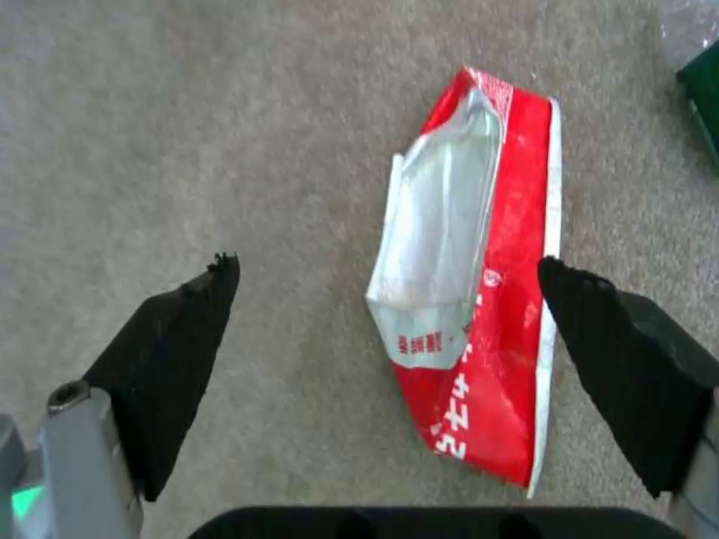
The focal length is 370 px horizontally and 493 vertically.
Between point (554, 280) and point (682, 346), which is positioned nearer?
point (682, 346)

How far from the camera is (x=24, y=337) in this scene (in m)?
0.226

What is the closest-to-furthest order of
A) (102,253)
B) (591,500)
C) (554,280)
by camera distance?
(554,280), (591,500), (102,253)

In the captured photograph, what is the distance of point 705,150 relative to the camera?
0.713ft

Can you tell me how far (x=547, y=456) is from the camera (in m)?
0.197

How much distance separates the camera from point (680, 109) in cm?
22.3

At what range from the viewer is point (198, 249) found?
228mm

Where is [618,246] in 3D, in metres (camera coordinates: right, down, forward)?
(0.152, -0.010, 0.212)

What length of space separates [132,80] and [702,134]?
1.200 feet

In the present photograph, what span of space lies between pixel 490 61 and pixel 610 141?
0.082 meters

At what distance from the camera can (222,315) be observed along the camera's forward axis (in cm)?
11.1

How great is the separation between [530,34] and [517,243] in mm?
118

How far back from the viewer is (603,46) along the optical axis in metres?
0.232

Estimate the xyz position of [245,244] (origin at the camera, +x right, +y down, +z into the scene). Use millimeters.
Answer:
(-71, -12, 227)

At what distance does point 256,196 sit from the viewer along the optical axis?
231 millimetres

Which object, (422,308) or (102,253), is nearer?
(422,308)

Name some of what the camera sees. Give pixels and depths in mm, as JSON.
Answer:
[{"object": "crushed red-and-white packet", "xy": [479, 299], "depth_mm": 187}]
